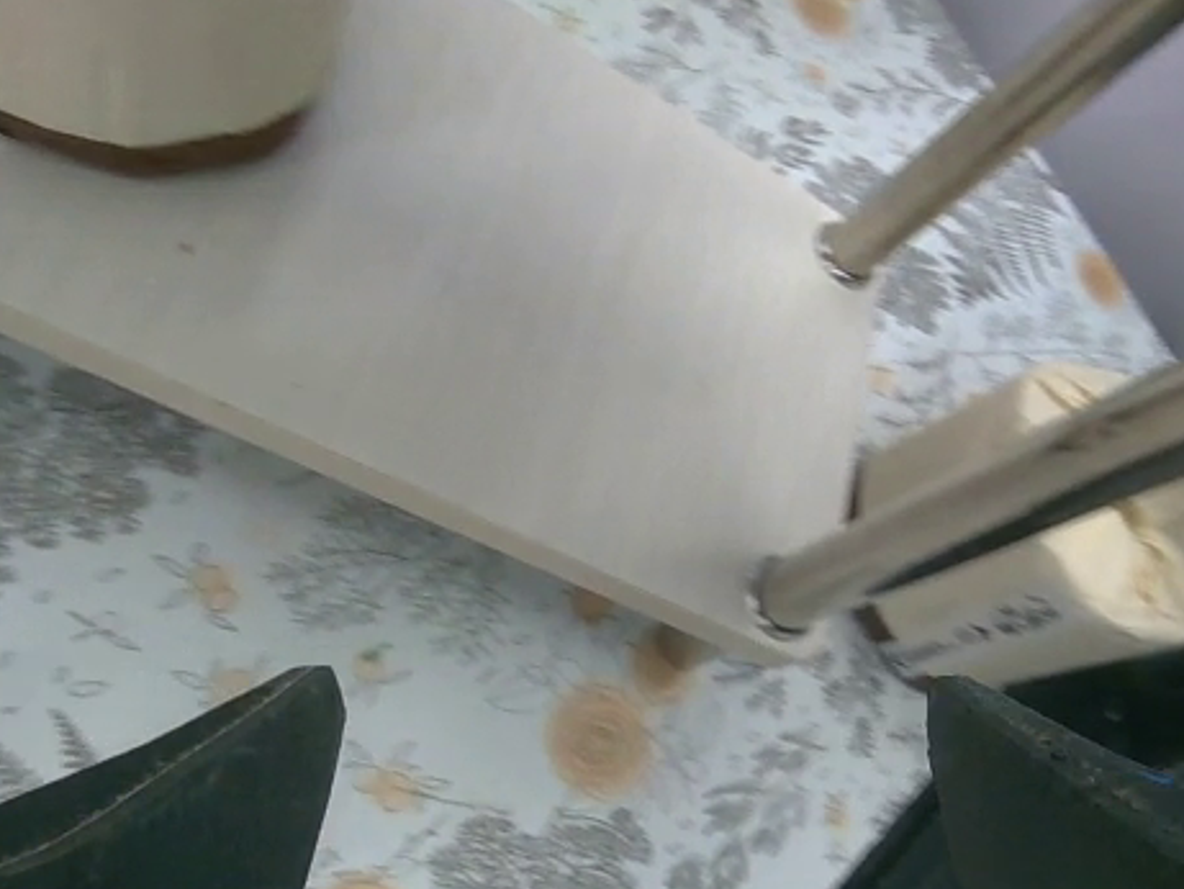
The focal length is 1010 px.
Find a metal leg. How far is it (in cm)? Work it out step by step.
Pixel: (972, 140)
Opposite edges: (1018, 68), (1062, 121)
Size in pixels = √((1062 - 1018)² + (121 - 68)²) = 69 px
True size ≈ 2.3 cm
Depth = focal length · true size / size in pixels = 1010 · 2.3 / 69 = 33.7 cm
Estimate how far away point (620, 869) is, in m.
0.361
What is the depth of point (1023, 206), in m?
0.606
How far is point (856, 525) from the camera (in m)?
0.303
